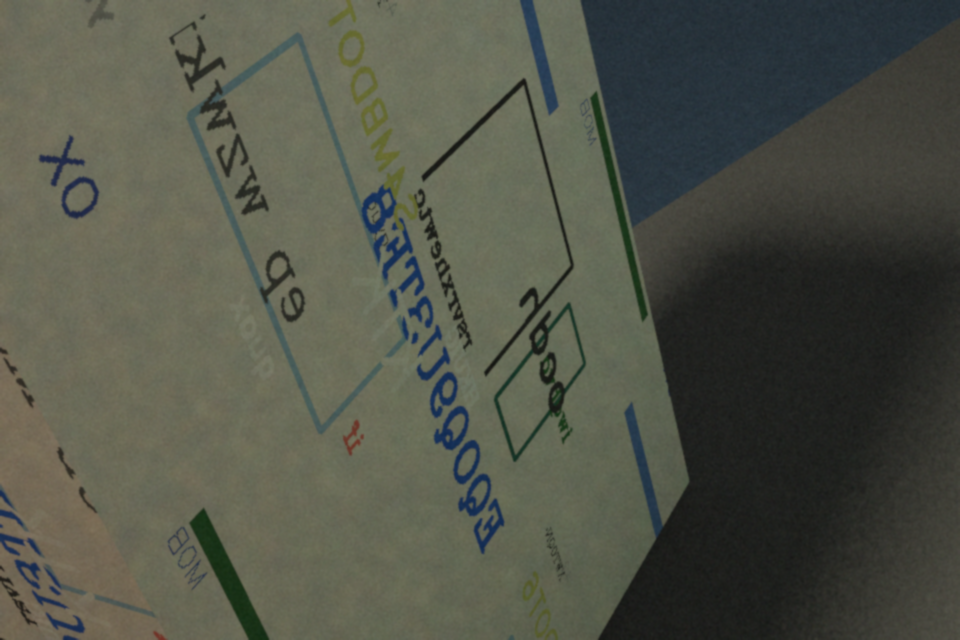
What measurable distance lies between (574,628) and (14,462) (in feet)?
0.535

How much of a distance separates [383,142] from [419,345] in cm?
4.1

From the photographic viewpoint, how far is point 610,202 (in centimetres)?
30.8

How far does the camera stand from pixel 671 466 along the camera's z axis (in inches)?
13.83

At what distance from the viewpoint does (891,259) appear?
429mm

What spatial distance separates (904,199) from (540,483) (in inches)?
9.11

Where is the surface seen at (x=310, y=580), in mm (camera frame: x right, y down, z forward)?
(-30, 46, 226)

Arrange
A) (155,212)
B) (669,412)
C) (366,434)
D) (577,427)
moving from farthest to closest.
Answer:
(669,412) → (577,427) → (366,434) → (155,212)

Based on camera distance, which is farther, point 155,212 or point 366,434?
point 366,434

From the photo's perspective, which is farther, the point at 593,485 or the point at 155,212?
the point at 593,485

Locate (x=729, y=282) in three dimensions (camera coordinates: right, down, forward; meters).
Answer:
(0.087, -0.013, 0.443)

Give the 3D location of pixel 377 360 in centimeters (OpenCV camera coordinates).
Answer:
(-1.9, 0.8, 23.6)

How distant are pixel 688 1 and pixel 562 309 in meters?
2.300

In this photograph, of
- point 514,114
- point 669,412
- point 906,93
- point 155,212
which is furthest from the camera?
point 906,93

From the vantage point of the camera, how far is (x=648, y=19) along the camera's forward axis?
2451 mm

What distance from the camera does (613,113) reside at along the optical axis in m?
2.138

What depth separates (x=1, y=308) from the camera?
16.8cm

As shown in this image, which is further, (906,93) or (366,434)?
(906,93)

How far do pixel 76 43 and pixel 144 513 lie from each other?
0.227ft

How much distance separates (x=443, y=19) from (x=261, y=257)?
66 mm

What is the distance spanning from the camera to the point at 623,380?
32.2cm

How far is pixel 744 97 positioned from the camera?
6.755ft

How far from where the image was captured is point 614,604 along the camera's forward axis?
12.95 inches
